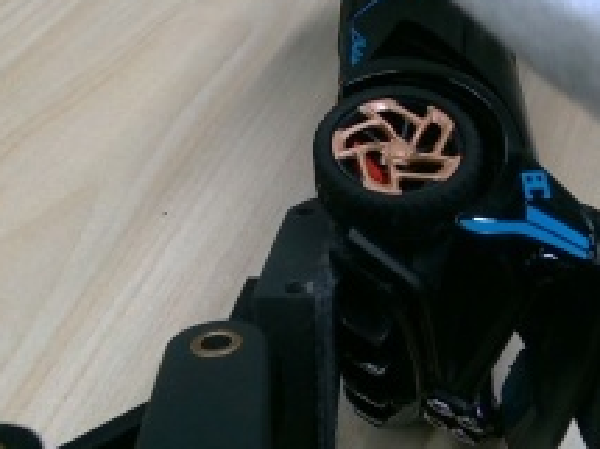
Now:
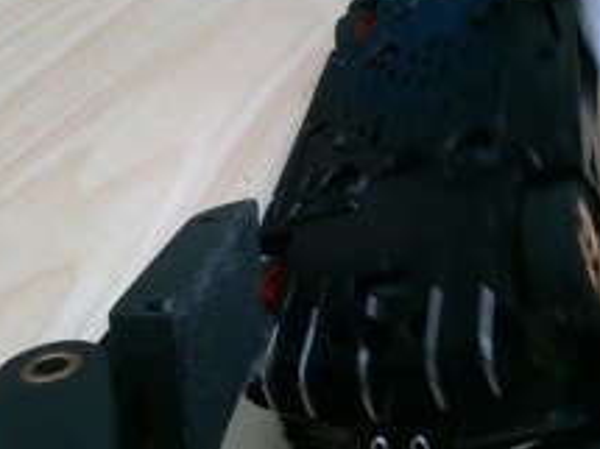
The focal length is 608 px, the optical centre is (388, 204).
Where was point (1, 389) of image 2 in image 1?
on the gripper
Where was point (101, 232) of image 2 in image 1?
[7, 286]
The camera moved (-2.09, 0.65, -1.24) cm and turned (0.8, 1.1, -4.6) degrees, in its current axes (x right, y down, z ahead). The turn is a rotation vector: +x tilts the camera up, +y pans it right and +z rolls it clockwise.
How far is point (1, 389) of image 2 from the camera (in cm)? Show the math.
In image 1: it moves with the camera, so can't triangulate
Depth: about 5.9 cm
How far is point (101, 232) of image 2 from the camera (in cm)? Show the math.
In image 1: (7, 286)
Lens distortion: small
With the camera's turn undone = (7, 286) rotated by (-0.8, -1.1, 4.6) degrees = (-16, 264)
Shift in x = -16 - 101 = -117 px
Pixels from centre = -16 - 388 = -404 px
Depth = (focal length * move right - pixels from centre * move ahead) / shift = (608 * (-2.09) - (-404) * (-1.24)) / (-117) = (-1270.72 - 500.96) / (-117) = -1771.68 / (-117) = 15.1 cm
